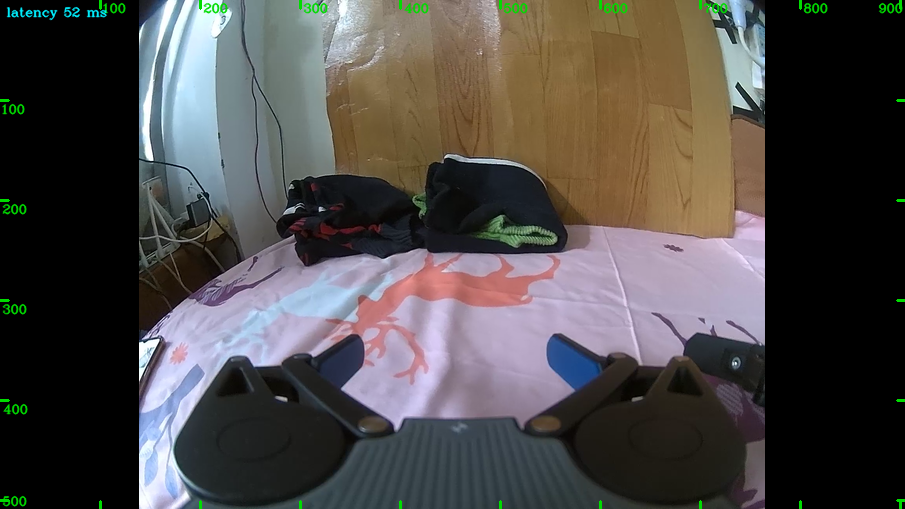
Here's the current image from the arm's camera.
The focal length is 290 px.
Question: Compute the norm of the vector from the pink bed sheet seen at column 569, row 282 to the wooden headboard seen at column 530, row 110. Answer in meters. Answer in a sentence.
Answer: Taking depth into account, the pink bed sheet seen at column 569, row 282 and the wooden headboard seen at column 530, row 110 are 0.306 m apart.

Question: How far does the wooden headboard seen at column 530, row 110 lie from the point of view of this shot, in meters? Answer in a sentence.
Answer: The wooden headboard seen at column 530, row 110 appears at a camera distance of 0.416 m.

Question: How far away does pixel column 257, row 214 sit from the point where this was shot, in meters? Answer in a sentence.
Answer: The z-distance from the camera to pixel column 257, row 214 is 0.558 m.

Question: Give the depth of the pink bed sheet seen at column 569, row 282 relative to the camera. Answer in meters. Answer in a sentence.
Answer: The camera sees the pink bed sheet seen at column 569, row 282 at a depth of 0.276 m.

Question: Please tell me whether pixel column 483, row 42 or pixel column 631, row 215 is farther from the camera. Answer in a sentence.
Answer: Comparing how far pixel column 483, row 42 and pixel column 631, row 215 are from the camera, the farther is pixel column 631, row 215.

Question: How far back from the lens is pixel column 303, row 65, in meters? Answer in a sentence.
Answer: The distance from the camera to pixel column 303, row 65 is 0.449 m.

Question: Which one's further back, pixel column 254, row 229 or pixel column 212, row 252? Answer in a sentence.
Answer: Of pixel column 254, row 229 and pixel column 212, row 252, the one farther from the camera is pixel column 254, row 229.

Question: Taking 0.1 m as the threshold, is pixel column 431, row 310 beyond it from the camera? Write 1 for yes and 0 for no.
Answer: 1

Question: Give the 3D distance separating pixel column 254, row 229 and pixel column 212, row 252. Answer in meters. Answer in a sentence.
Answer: In the real scene, pixel column 254, row 229 and pixel column 212, row 252 are separated by 0.119 m, point to point.

